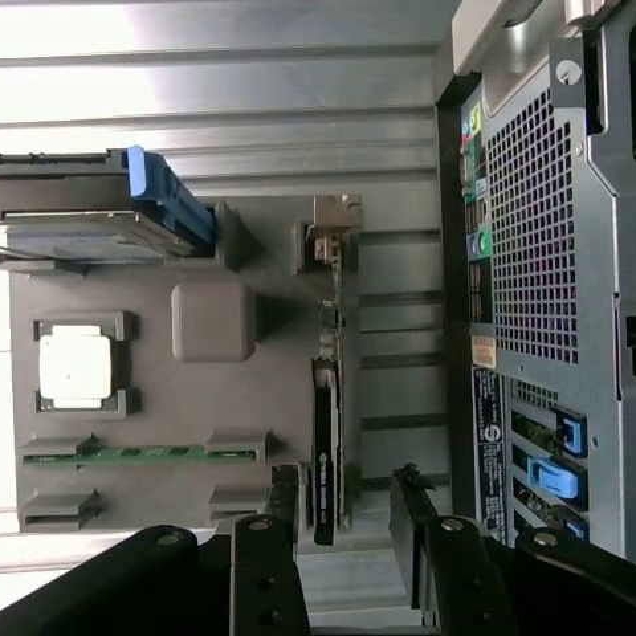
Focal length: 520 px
### To tow the holder @ column 213, row 321 toward the nearer side edge of the picture, do you pull it right? Format: JSON
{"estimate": "no"}

### With 12 o'clock as straight ahead, which is closer to the direction of the holder @ column 213, row 321 for a viewer in front of the camera looking back at it: 9 o'clock or 3 o'clock? Format: JSON
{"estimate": "3 o'clock"}

